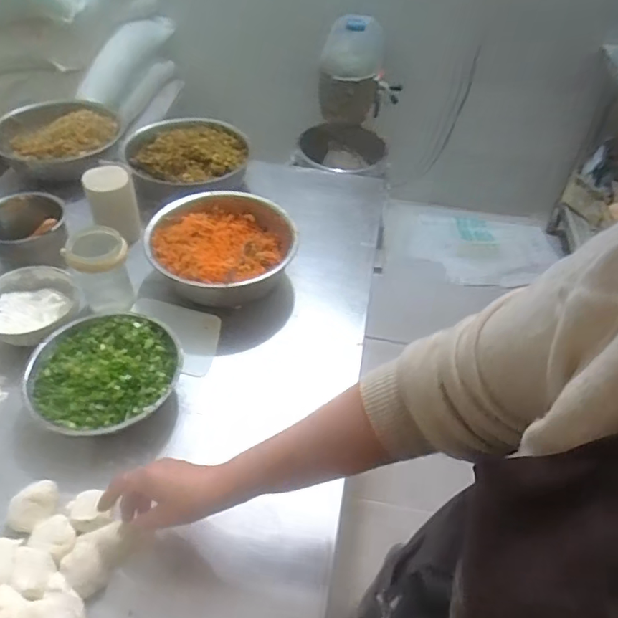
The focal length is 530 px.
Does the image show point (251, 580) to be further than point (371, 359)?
No

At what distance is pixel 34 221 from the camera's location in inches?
34.79

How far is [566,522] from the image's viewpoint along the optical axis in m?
0.24

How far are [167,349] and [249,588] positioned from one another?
330 millimetres

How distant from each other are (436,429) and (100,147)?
0.96 m

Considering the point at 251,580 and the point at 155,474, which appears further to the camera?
the point at 251,580

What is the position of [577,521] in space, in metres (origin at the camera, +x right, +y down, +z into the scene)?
(0.120, 0.095, 0.236)

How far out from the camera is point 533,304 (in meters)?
0.32

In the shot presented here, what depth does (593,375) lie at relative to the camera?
0.794ft

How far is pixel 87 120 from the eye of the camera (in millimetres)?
1113

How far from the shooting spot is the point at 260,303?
0.90 meters

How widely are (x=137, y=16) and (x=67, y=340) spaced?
1.56m

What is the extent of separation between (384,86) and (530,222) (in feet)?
3.30

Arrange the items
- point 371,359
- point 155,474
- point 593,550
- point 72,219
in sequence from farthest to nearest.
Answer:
point 371,359, point 72,219, point 155,474, point 593,550

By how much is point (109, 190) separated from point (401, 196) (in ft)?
5.21

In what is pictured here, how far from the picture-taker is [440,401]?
410mm

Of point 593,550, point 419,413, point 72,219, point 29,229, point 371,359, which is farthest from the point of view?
point 371,359

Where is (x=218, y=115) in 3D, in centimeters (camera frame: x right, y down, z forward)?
(-42.3, -90.5, 247.1)

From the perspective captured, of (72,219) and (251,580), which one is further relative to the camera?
(72,219)

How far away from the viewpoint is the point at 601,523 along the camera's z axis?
0.751 feet

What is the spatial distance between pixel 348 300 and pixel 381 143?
124.4 centimetres

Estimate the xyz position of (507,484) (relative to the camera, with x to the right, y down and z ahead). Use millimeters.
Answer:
(99, 87, 263)

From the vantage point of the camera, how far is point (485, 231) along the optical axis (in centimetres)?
225.5
